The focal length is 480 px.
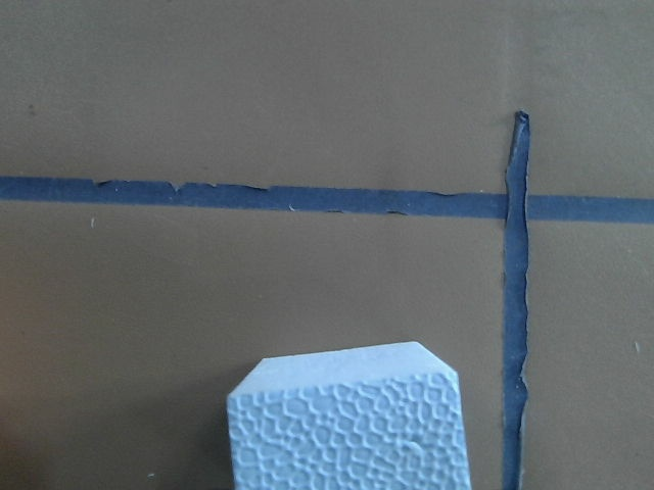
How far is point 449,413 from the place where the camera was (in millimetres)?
119

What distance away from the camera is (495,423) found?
18.0 centimetres

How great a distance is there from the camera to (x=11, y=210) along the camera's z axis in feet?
0.62

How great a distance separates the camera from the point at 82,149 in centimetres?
18.9

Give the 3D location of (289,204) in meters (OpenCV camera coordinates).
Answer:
(-0.015, -0.017, 0.187)

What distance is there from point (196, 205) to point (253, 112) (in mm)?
43

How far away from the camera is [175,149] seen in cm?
18.9

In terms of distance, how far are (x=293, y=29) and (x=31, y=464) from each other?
199mm

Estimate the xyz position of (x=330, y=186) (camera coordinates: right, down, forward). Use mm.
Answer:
(1, -24, 187)

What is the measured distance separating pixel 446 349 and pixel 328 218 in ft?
0.22

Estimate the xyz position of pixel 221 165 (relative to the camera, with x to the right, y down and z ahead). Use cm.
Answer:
(-4.2, -3.2, 18.8)

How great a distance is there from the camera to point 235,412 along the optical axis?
0.390ft

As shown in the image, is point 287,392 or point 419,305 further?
point 419,305

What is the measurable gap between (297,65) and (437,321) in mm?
115

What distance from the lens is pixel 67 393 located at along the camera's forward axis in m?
0.18

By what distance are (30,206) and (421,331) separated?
161 millimetres

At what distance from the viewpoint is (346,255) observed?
0.607 ft

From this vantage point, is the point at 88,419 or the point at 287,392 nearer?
the point at 287,392

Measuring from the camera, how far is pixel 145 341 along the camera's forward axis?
0.602ft

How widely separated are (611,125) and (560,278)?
0.213ft
